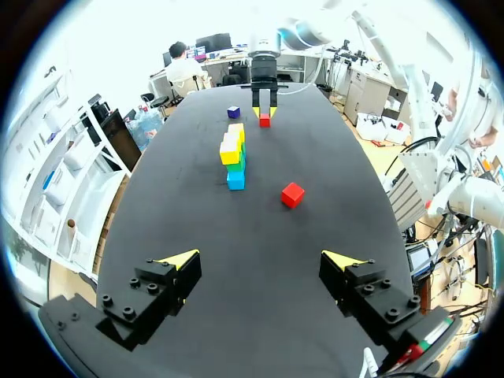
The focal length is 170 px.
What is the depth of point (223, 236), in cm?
28.0
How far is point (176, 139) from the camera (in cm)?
46.6
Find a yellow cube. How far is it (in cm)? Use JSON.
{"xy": [230, 153], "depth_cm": 28.0}
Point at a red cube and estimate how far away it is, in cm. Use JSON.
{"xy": [293, 194], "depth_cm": 29.1}
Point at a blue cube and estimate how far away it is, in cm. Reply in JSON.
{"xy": [233, 112], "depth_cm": 49.1}
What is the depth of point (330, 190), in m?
0.32
